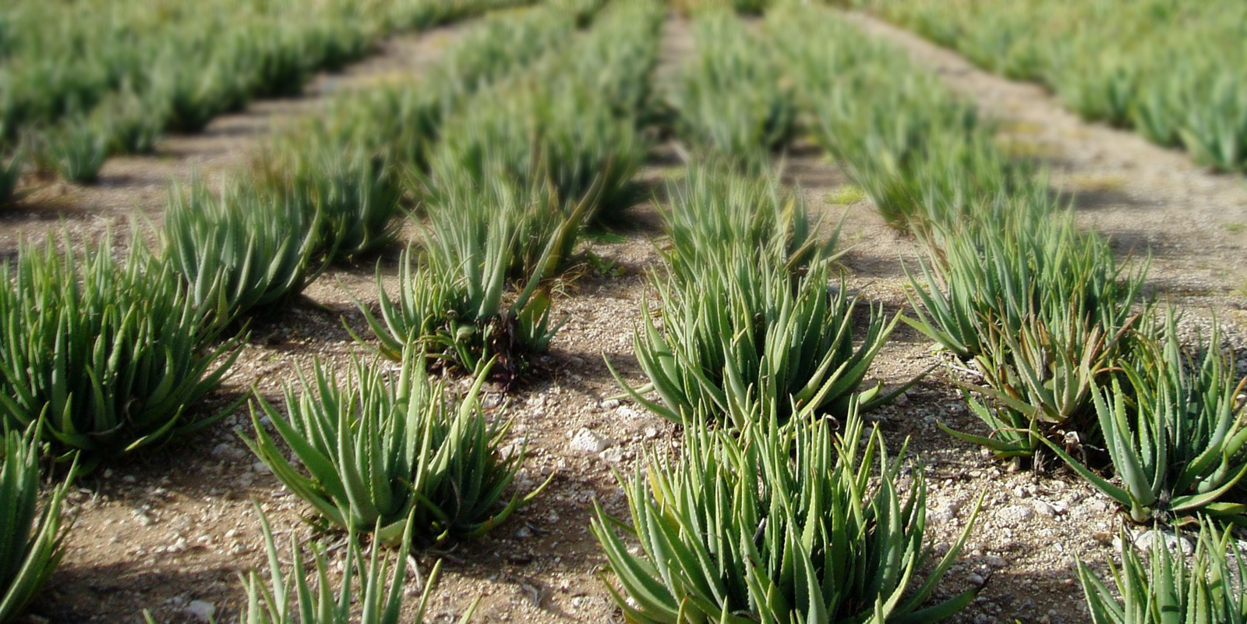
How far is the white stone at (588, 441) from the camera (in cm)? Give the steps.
Opposite edges: (573, 434), (607, 447)
True size ≈ 11.7 cm
Size in the image = √((607 − 573)² + (447 − 434)²) = 36 px
Focal length ≈ 980 px
Depth = focal length × true size ÷ size in the image = 980 × 11.7 ÷ 36 = 318.5 cm
